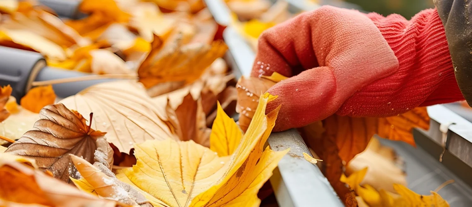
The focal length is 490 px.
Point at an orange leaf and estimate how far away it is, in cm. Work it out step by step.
Position in the image: (369, 126)
Edges: (326, 137), (429, 120)
Apparent size = sqrt((429 - 326)**2 + (137 - 120)**2) = 104 px
Real size ~ 10.5 cm
Depth = focal length * real size / apparent size = 490 * 10.5 / 104 = 49.5 cm
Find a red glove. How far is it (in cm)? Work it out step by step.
Position in the image: (355, 64)
Edges: (253, 68), (451, 63)
Apparent size = sqrt((451 - 253)**2 + (68 - 63)**2) = 198 px
Real size ~ 16.8 cm
Depth = focal length * real size / apparent size = 490 * 16.8 / 198 = 41.6 cm
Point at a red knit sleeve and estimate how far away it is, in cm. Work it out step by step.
Position in the image: (412, 71)
Edges: (377, 115), (441, 21)
Apparent size = sqrt((441 - 377)**2 + (115 - 21)**2) = 114 px
Real size ~ 9.6 cm
Depth = focal length * real size / apparent size = 490 * 9.6 / 114 = 41.3 cm
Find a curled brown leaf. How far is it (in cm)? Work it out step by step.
Position in the image: (60, 141)
Edges: (8, 147), (104, 140)
Apparent size = sqrt((104 - 8)**2 + (147 - 140)**2) = 96 px
Real size ~ 7.8 cm
Depth = focal length * real size / apparent size = 490 * 7.8 / 96 = 39.8 cm
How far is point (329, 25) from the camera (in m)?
0.422
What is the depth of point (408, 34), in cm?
41.7
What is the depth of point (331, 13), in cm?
42.6
